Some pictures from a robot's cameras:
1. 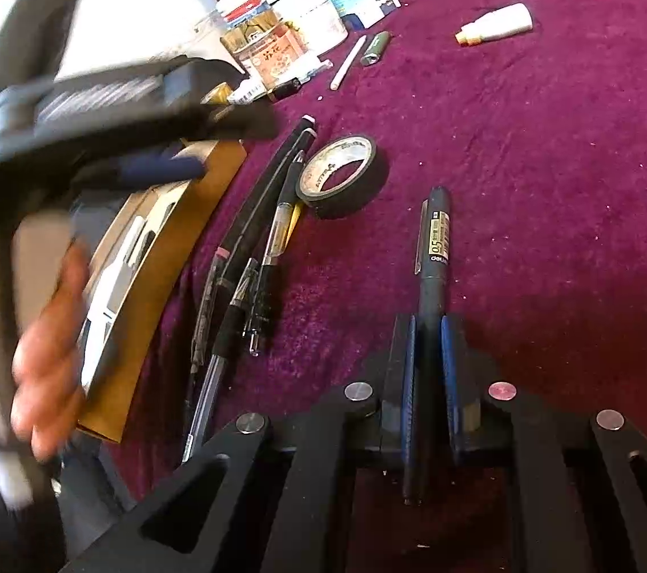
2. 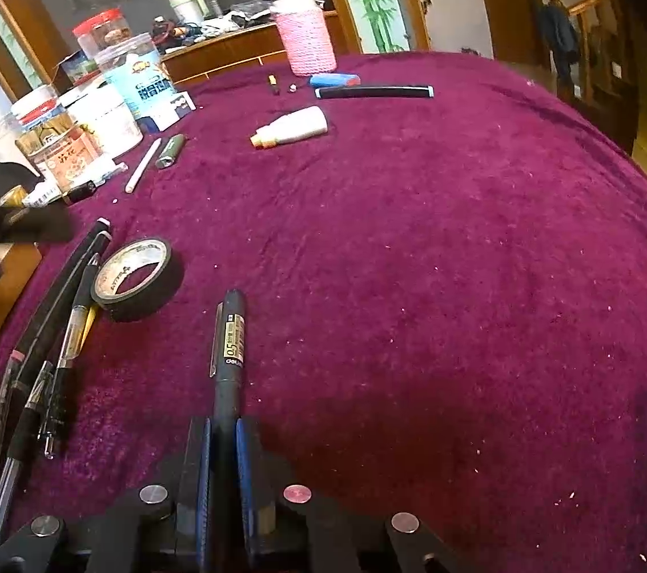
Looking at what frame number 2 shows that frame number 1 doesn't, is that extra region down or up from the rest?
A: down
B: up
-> B
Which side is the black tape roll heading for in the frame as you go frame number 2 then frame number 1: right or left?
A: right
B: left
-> A
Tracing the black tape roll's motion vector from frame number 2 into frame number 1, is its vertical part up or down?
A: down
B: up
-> B
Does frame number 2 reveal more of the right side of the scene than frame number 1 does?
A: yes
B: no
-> A
